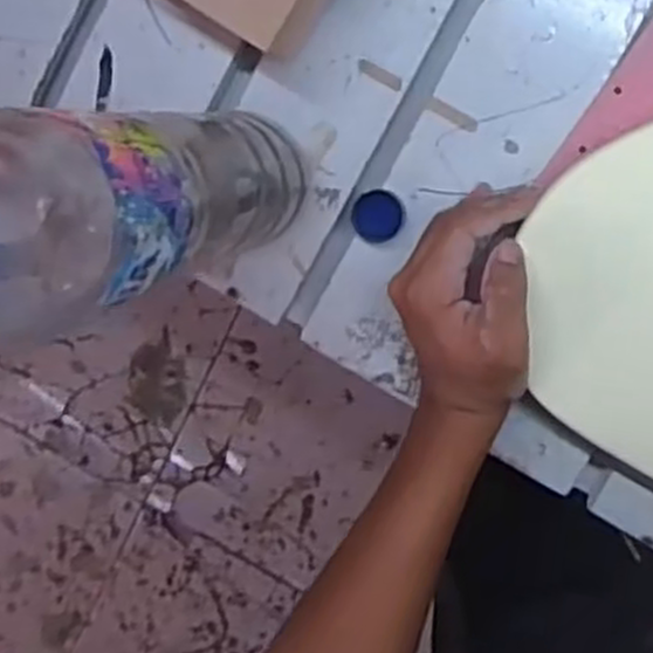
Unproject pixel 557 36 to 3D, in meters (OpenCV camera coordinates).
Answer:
(0.134, -0.169, 0.503)

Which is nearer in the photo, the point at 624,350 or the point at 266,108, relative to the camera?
the point at 624,350

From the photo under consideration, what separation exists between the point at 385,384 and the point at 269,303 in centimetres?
8.9

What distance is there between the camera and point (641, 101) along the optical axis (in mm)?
489

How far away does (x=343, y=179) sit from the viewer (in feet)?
1.834

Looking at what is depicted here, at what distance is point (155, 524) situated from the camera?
5.149ft

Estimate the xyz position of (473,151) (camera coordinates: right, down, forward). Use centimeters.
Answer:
(8.8, -10.4, 53.2)

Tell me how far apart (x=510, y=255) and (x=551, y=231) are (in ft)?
0.107

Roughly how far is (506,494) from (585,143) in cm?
25.4

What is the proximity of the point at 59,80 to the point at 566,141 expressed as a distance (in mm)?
324

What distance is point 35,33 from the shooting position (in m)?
0.599

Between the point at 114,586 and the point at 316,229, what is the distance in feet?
3.877

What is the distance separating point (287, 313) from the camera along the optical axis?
0.593 metres

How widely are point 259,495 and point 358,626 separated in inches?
41.87

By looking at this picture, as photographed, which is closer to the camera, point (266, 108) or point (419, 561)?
point (419, 561)

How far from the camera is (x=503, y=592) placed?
60.6cm

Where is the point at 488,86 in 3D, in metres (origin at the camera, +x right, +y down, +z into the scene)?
(0.095, -0.142, 0.520)

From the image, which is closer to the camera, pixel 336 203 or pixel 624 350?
pixel 624 350

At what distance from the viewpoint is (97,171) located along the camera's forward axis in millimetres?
338

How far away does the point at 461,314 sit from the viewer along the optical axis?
0.486m

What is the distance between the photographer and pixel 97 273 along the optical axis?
345mm
